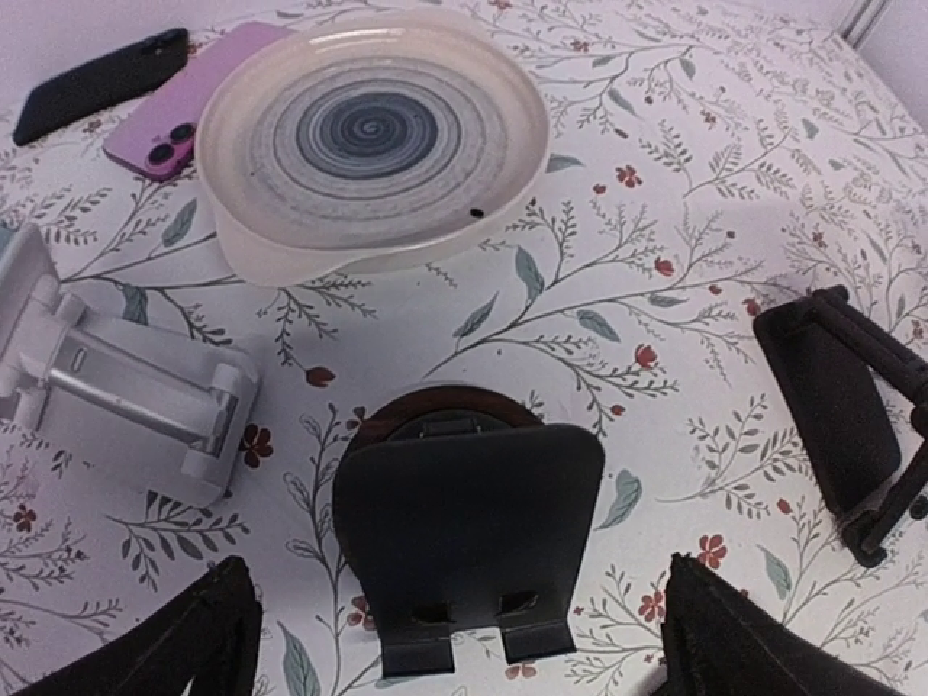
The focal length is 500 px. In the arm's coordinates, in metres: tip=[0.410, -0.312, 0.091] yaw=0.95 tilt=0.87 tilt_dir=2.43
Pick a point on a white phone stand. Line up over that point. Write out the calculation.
White phone stand: pixel (150, 405)
Going straight down, the gripper lands at: (446, 579)
Error right in the image ~ -0.103 m
Error up in the image ~ 0.049 m
Image right, in the arm's axes = (cos(yaw), sin(yaw)) = (cos(0.95), sin(0.95)) = (0.582, 0.813)
Image up, in the arm's axes = (-sin(yaw), cos(yaw)) = (-0.813, 0.582)
Move = error right * image right + error up * image up = -0.103 * (0.582, 0.813) + 0.049 * (-0.813, 0.582) = (-0.100, -0.055) m
Goal = tip + move = (0.410, -0.312) + (-0.100, -0.055) = (0.310, -0.367) m
Distance to move = sqrt((-0.100)**2 + (-0.055)**2) = 0.114 m
Lined up to begin with (within 0.02 m)? 0.114 >= 0.02, so no
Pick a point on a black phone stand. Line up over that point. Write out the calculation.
Black phone stand: pixel (461, 515)
Going straight down, the gripper lands at: (446, 579)
Error right in the image ~ 0.002 m
Error up in the image ~ 0.018 m
Image right, in the arm's axes = (cos(yaw), sin(yaw)) = (cos(0.95), sin(0.95)) = (0.582, 0.813)
Image up, in the arm's axes = (-sin(yaw), cos(yaw)) = (-0.813, 0.582)
Move = error right * image right + error up * image up = 0.002 * (0.582, 0.813) + 0.018 * (-0.813, 0.582) = (-0.013, 0.012) m
Goal = tip + move = (0.410, -0.312) + (-0.013, 0.012) = (0.397, -0.300) m
Distance to move = sqrt((-0.013)**2 + 0.012**2) = 0.018 m
Lined up to begin with (within 0.02 m)? 0.018 < 0.02, so yes
